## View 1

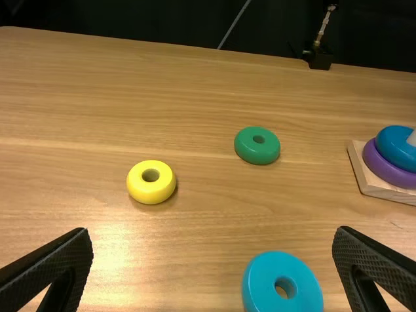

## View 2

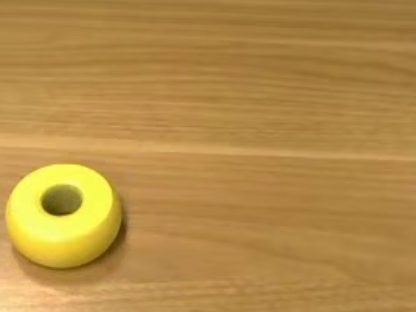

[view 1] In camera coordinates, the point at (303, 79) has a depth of 51.0 cm.
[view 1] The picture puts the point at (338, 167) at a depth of 32.7 cm.
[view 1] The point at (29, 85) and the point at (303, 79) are 47.7 cm apart.
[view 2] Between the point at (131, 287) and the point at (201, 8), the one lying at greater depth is the point at (201, 8).
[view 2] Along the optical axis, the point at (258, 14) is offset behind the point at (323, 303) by 16.8 cm.
